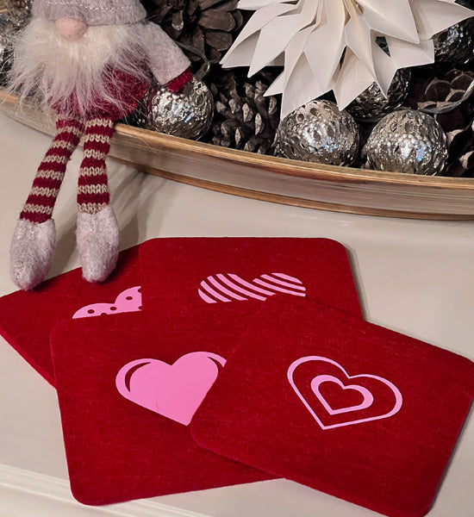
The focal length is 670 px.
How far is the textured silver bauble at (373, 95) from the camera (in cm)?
57.1
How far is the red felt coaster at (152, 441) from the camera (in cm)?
43.1
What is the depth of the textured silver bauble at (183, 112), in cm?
55.4
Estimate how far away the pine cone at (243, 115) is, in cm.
58.8
